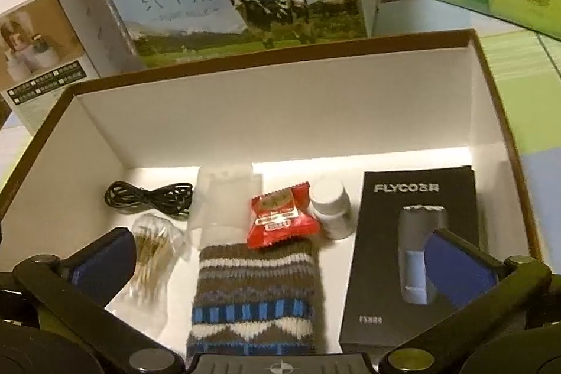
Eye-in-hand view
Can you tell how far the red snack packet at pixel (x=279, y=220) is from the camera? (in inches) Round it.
12 inches.
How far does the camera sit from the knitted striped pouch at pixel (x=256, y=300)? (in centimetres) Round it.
28 centimetres.
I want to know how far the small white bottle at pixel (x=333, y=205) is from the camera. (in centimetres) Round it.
30 centimetres.
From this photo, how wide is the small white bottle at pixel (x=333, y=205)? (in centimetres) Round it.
3 centimetres.
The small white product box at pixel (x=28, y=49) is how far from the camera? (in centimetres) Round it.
43 centimetres.
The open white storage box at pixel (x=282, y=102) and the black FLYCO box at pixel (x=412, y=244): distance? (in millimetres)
150 millimetres.
